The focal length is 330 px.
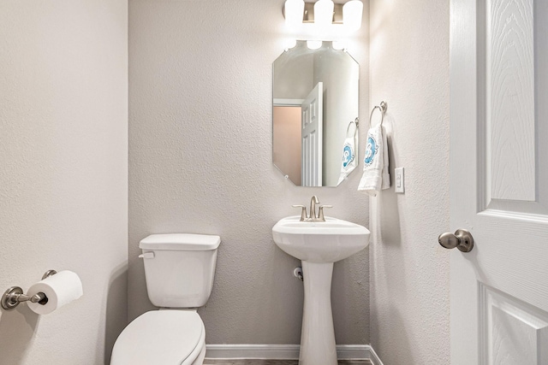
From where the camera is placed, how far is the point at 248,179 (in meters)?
1.93

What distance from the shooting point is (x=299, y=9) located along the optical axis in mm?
1852

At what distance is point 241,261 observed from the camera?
193 centimetres

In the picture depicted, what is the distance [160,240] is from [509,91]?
5.12 feet

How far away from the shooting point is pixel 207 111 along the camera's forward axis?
75.9 inches

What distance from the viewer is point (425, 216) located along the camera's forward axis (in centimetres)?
127

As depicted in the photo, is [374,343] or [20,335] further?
[374,343]

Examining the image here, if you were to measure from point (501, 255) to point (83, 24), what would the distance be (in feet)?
5.64

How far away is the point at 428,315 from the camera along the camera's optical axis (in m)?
1.24

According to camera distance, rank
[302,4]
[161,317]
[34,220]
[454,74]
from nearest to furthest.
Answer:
[454,74], [34,220], [161,317], [302,4]

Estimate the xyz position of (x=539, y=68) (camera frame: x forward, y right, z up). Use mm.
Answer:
(626, 507, 218)

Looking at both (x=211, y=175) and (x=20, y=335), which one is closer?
(x=20, y=335)

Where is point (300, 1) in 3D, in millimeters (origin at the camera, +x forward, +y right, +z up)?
(1836, 147, 1019)

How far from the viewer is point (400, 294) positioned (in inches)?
59.1

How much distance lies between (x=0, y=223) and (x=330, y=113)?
1.60m

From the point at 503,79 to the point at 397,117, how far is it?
33.1 inches

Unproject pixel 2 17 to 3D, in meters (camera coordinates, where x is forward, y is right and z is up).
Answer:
(0.98, -0.81, 0.49)

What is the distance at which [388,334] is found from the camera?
164 centimetres

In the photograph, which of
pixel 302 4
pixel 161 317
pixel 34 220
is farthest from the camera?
pixel 302 4

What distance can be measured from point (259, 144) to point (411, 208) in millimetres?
924

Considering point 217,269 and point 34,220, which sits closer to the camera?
point 34,220

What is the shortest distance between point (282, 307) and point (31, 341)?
1.23 m

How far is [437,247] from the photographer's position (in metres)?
1.18
